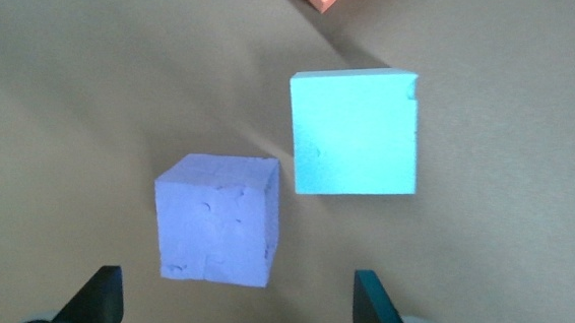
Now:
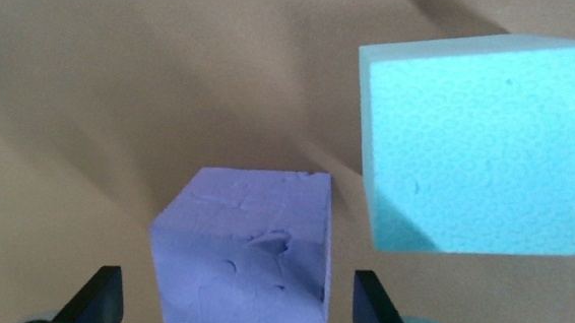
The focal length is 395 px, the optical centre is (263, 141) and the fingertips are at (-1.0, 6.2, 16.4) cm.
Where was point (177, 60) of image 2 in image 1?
[175, 77]
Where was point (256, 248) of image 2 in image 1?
[224, 193]
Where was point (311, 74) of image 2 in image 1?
[265, 90]
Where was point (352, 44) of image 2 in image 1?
[292, 70]
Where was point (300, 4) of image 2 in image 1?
[259, 43]
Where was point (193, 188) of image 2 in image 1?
[182, 163]
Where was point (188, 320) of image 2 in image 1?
[176, 247]
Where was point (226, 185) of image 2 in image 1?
[205, 162]
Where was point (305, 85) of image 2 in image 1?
[261, 98]
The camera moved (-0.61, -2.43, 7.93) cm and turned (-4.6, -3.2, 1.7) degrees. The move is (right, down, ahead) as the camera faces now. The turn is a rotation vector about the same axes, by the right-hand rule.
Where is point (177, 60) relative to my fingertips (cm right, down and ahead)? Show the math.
In image 1: (175, 77)
Lens distortion: small
Corrected for the turn = (175, 77) rotated by (4.6, 3.2, -1.7) degrees = (194, 47)
Shift in x = 194 - 177 = 17 px
Pixels from centre = 194 - 263 = -69 px
Depth = (focal length * move right - pixels from centre * move ahead) / shift = (395 * (-0.61) - (-69) * 7.93) / 17 = (-240.95 - (-547.17)) / 17 = 306.22 / 17 = 18.0 cm
Right of the camera = (x - centre x) * depth / focal length = (177 - 263) * 18.0 / 395 = -3.9 cm
Down from the camera = (y - centre y) * depth / focal length = (60 - 141) * 18.0 / 395 = -3.7 cm
From the fingertips = (right, down, depth) - fingertips = (-3.9, -3.7, 18.0) - (-1.0, 6.2, 16.4) = (-2.9, -9.9, 1.6) cm
Would the fingertips close on that exact spot? no
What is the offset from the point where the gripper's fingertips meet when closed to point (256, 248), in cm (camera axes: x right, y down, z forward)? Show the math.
In image 1: (224, 193)
Lens distortion: small
Corrected for the turn = (224, 193) rotated by (4.6, 3.2, -1.7) degrees = (247, 162)
Shift in y = 162 - 248 = -86 px
Pixels from centre = 162 - 141 = 21 px
Depth = (focal length * move down - pixels from centre * move ahead) / shift = (395 * (-2.43) - 21 * 7.93) / (-86) = (-959.85 - 166.53) / (-86) = -1126.38 / (-86) = 13.1 cm
Right of the camera = (x - centre x) * depth / focal length = (256 - 263) * 13.1 / 395 = -0.2 cm
Down from the camera = (y - centre y) * depth / focal length = (248 - 141) * 13.1 / 395 = 3.5 cm
From the fingertips = (right, down, depth) - fingertips = (-0.2, 3.5, 13.1) - (-1.0, 6.2, 16.4) = (0.8, -2.7, -3.3) cm
Would the fingertips close on that exact spot? no
